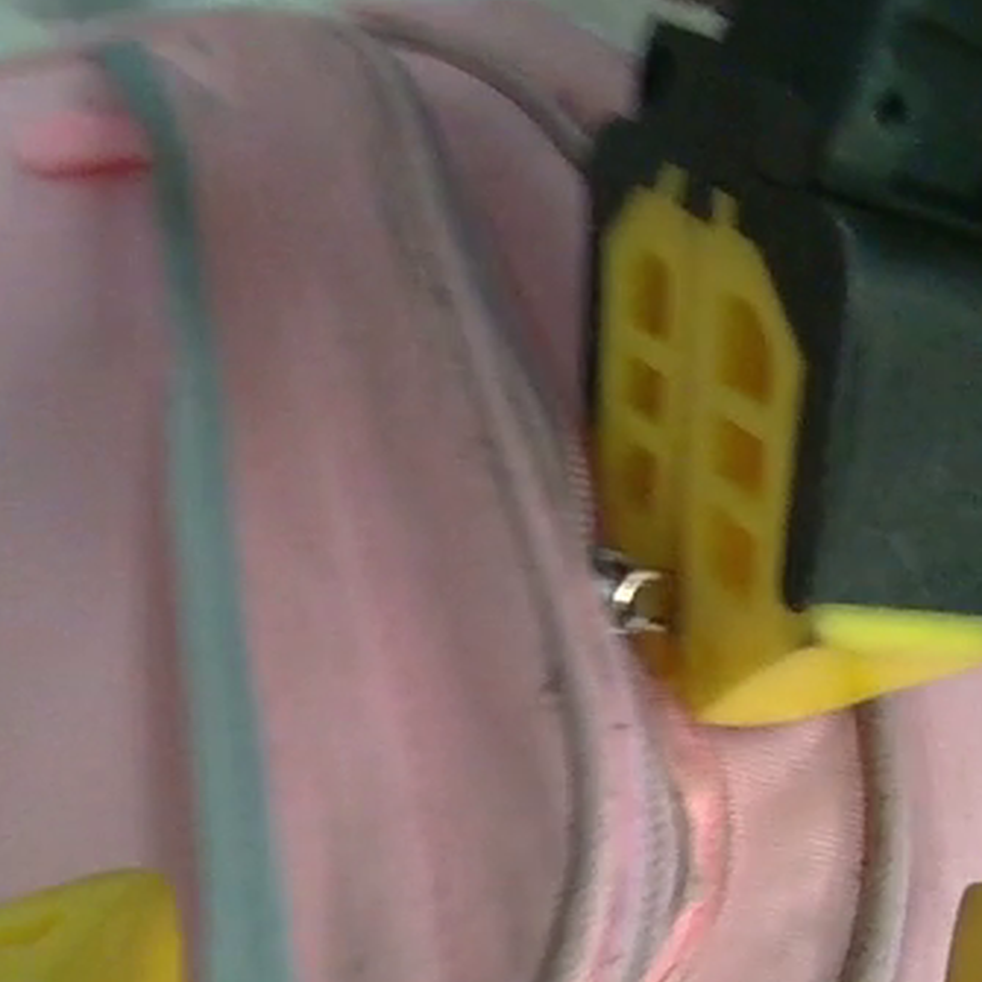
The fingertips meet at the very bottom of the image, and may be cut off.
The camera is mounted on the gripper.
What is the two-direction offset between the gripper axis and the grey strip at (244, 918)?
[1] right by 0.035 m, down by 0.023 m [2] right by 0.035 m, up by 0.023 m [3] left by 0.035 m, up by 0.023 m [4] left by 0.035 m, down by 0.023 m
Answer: [4] left by 0.035 m, down by 0.023 m
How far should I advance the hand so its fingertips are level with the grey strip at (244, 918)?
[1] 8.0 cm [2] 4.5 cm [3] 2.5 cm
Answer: [3] 2.5 cm
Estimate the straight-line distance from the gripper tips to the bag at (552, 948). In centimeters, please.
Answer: 2.2 cm
